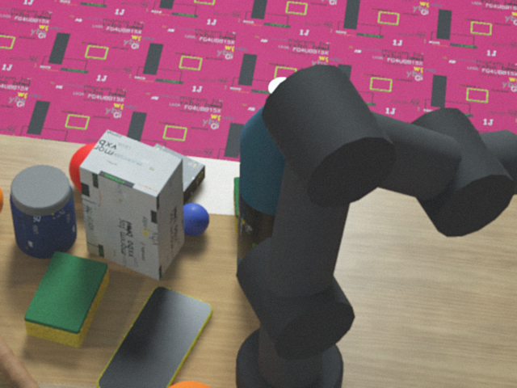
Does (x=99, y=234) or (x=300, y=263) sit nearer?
(x=300, y=263)

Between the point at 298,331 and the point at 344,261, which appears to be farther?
the point at 344,261

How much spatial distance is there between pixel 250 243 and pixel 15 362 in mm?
295

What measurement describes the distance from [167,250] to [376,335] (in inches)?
10.38

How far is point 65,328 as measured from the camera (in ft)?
5.82

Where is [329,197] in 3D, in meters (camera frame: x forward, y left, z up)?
(1.460, -0.066, -0.003)

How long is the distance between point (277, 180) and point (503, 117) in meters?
1.50

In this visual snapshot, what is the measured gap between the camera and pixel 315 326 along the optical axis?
1.62m

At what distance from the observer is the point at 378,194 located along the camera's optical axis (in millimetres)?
1957

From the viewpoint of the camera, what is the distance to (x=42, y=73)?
3149 millimetres

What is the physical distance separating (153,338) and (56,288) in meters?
0.13

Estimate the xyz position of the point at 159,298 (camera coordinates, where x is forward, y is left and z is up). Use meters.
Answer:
(1.836, 0.115, -0.122)

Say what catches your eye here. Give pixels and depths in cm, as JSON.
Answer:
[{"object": "jar", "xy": [43, 211], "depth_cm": 180.8}, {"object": "sponge", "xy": [67, 299], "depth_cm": 180.0}]

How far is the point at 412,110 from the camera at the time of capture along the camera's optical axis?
10.208 feet

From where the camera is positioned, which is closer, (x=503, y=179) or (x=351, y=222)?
(x=503, y=179)

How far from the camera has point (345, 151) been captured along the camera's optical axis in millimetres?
1418

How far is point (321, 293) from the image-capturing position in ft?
5.25

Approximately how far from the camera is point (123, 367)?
177.4 cm
